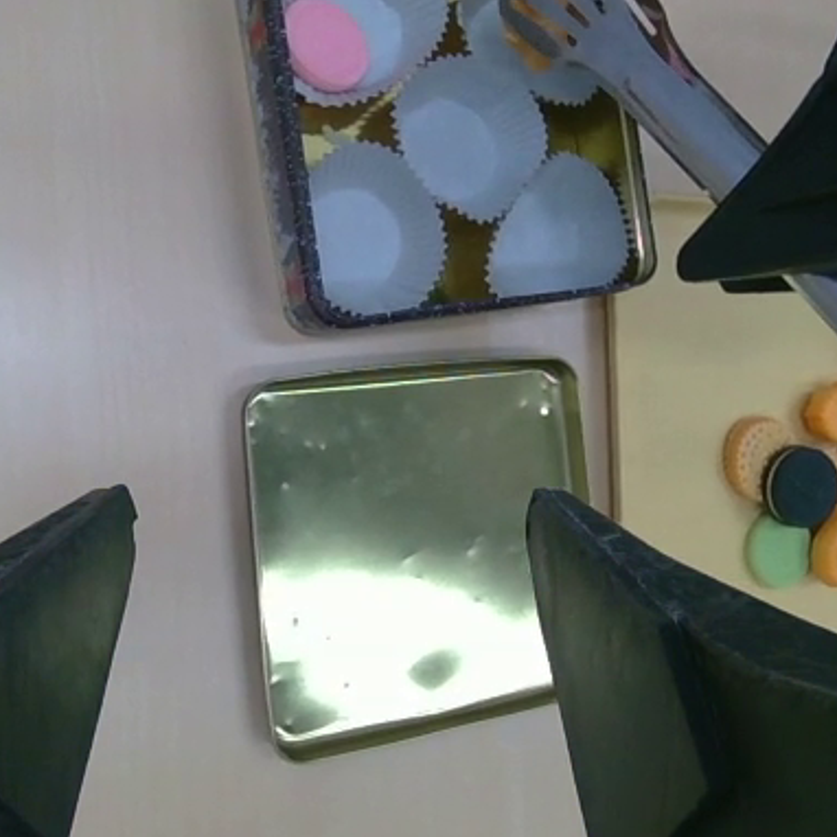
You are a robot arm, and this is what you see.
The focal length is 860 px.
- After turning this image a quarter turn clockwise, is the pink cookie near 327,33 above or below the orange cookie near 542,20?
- Above.
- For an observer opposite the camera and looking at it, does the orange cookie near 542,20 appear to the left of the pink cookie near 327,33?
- Yes.
